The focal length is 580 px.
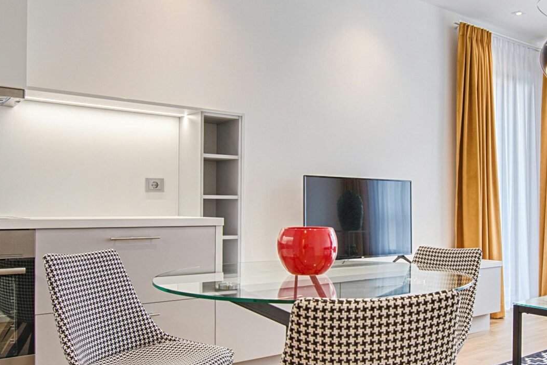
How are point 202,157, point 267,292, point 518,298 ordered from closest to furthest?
point 267,292
point 202,157
point 518,298

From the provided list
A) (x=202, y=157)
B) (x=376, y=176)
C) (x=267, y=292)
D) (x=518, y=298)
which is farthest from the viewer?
(x=518, y=298)

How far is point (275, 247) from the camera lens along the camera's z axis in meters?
3.98

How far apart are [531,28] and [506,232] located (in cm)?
206

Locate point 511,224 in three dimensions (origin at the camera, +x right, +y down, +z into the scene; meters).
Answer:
(2.37, 0.41, 5.36)

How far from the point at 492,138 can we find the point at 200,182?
9.32 feet

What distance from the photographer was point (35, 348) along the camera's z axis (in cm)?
289

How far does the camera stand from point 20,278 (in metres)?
2.89

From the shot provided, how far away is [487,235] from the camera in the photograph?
16.3ft

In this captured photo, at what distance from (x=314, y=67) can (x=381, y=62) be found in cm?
69

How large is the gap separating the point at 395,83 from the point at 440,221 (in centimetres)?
130

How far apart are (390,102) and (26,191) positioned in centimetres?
267

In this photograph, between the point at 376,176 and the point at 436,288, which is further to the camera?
the point at 376,176

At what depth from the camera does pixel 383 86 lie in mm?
4624

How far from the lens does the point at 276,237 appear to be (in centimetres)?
409

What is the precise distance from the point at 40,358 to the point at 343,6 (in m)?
3.06

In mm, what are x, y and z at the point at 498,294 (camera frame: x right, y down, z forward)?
(1985, 985, 4740)

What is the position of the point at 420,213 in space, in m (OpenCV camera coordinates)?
(1.30, 0.28, 4.85)

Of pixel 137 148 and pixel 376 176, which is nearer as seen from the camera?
pixel 137 148

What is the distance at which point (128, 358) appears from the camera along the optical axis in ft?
7.31

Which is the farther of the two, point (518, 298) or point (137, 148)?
point (518, 298)

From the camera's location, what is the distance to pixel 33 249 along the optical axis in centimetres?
291

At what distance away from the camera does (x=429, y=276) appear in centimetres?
242
